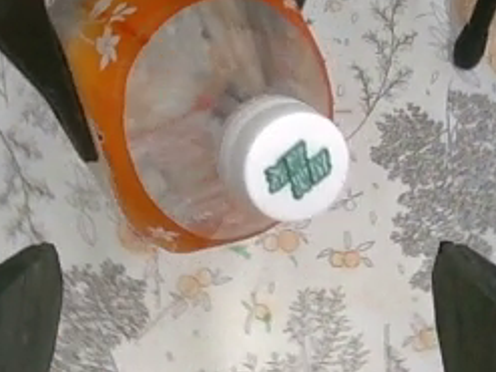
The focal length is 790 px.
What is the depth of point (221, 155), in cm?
20.4
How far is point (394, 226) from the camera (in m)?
0.451
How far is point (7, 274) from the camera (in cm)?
12.4
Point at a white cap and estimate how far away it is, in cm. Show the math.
Position in the image: (284, 151)
Edge pixels: (229, 121), (338, 194)
Apparent span = √((338 - 229)² + (194 - 121)²) = 131 px
Physical span ≈ 3.3 cm
Distance = focal length × physical span / apparent span = 790 × 3.3 / 131 = 19.9 cm
